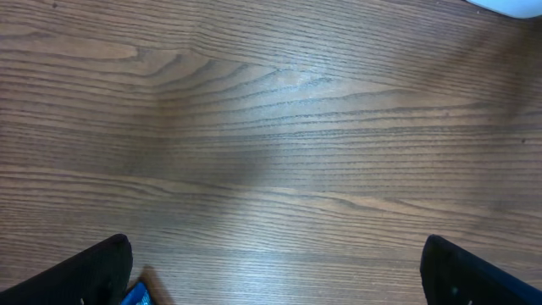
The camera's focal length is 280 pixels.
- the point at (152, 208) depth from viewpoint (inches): 11
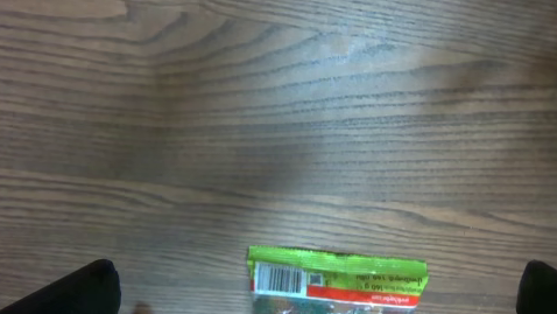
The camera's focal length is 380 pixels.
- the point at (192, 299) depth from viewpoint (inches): 12
